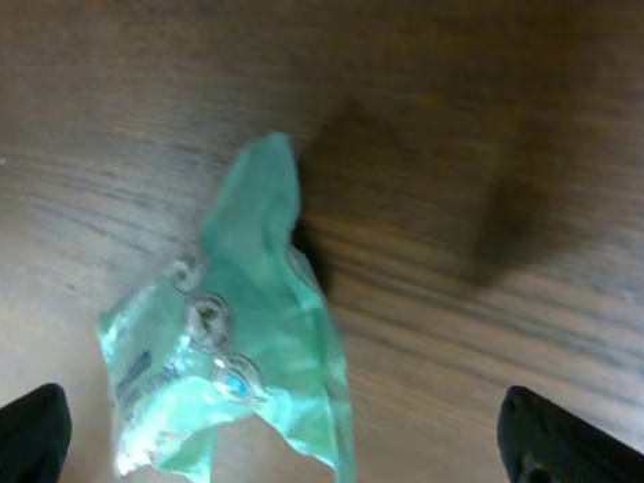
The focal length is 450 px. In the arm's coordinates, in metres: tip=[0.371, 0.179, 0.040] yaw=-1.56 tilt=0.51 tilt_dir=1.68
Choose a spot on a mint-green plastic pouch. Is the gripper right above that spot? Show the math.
Mint-green plastic pouch: at (220, 341)
Spot straight below the gripper: (301, 379)
Offset right in the picture ≈ -0.017 m
Offset up in the picture ≈ 0.009 m
Picture right, in the arm's axes = (cos(yaw), sin(yaw)) = (cos(-1.56), sin(-1.56)) = (0.011, -1.000)
Picture up, in the arm's axes = (-sin(yaw), cos(yaw)) = (1.000, 0.011)
Move = offset right × picture right + offset up × picture up = -0.017 × (0.011, -1.000) + 0.009 × (1.000, 0.011) = (0.009, 0.017) m
New position = tip + move = (0.371, 0.179) + (0.009, 0.017) = (0.380, 0.196) m
Distance to move = √(0.009² + 0.017²) = 0.019 m
Lined up (within 0.02 m)? 0.019 < 0.02, so yes
